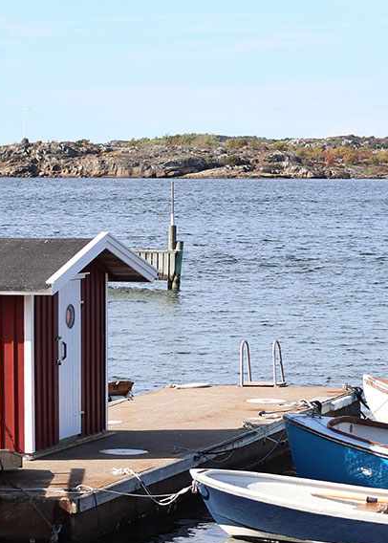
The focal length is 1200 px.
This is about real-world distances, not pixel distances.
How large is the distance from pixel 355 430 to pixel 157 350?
15.3 metres

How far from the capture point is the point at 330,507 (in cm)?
1423

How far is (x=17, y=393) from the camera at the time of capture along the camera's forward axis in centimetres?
1477

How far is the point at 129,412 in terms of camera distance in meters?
19.1

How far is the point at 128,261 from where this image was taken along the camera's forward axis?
16464 millimetres

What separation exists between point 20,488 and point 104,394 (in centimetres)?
305

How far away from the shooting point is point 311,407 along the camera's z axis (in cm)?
1910

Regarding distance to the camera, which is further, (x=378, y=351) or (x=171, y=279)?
(x=171, y=279)

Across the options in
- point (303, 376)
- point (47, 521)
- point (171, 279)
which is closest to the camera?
point (47, 521)

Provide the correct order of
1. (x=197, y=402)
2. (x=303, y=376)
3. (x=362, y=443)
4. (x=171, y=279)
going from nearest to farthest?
1. (x=362, y=443)
2. (x=197, y=402)
3. (x=303, y=376)
4. (x=171, y=279)

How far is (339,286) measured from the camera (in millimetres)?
49012

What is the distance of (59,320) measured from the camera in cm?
1527

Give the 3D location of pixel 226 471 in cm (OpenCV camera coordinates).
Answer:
(40, 247, 1504)

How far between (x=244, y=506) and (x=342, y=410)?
606 cm

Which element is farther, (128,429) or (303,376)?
(303,376)

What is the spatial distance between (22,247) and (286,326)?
2157cm

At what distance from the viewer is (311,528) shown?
569 inches

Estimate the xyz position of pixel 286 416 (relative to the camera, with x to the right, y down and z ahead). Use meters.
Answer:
(1.29, 2.02, 16.91)

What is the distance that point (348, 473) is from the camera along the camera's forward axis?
1648 cm

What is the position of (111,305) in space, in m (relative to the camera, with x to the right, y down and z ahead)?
(-3.15, 1.29, 46.22)

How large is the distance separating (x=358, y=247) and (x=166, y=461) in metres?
57.6

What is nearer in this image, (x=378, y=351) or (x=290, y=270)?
(x=378, y=351)

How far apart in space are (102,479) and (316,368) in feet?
49.6
